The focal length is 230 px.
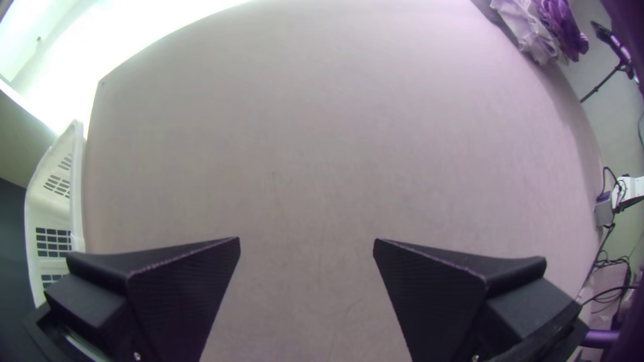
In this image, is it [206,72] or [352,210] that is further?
[206,72]

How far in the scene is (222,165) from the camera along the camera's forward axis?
0.752 ft

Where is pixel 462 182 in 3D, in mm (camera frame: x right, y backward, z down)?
(174, -216, -4)

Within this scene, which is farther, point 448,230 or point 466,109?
point 466,109

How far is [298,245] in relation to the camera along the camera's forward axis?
0.206 meters

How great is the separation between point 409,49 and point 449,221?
244mm

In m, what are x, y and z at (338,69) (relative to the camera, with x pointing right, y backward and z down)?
(0.040, -0.258, -0.143)

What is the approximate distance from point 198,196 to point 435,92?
308mm

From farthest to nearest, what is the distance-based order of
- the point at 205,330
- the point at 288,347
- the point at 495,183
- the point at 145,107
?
the point at 145,107 > the point at 495,183 > the point at 288,347 > the point at 205,330

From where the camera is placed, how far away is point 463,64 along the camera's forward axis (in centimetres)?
26.5

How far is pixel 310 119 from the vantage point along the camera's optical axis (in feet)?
0.785

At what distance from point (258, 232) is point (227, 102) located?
15.5cm

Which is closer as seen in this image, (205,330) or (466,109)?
(205,330)

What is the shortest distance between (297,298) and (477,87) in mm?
367

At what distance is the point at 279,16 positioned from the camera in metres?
0.295

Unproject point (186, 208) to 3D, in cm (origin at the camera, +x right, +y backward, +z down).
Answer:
(-12.4, -21.8, 2.4)

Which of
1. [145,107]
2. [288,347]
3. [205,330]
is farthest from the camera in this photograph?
[145,107]

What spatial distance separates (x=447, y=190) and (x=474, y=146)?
7.9cm

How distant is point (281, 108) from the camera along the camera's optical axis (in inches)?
9.63

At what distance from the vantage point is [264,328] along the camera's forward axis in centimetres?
18.5

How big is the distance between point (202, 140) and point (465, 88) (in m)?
0.353

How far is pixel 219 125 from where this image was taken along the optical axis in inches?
9.56

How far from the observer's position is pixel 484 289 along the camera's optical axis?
1.59 inches
